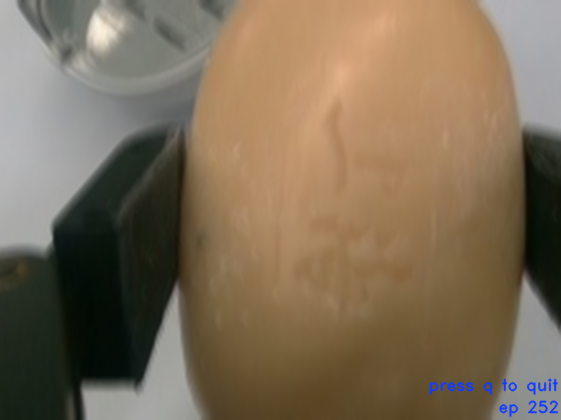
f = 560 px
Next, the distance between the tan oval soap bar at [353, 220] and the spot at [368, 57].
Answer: About 26 millimeters.
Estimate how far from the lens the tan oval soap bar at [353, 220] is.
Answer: About 81 millimeters.
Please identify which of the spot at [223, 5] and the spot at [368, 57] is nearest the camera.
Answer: The spot at [368, 57].
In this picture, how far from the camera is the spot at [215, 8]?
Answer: About 184 millimeters.
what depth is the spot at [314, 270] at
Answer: About 81 millimeters.
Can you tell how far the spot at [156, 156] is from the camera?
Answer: About 91 millimeters.
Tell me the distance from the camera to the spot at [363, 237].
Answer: About 81 millimeters.
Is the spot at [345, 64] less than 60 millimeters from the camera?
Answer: Nope.
